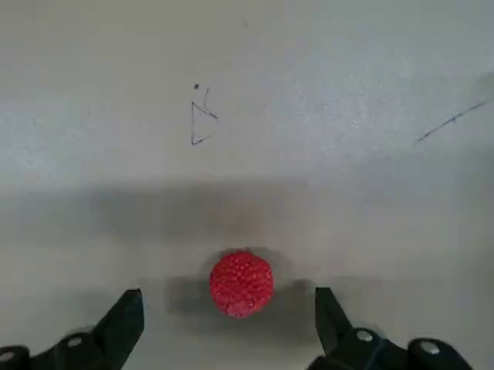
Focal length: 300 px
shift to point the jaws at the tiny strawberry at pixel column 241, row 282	right 0.6 centimeters and up 1.0 centimeters
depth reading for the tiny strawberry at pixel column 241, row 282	14.2 centimeters
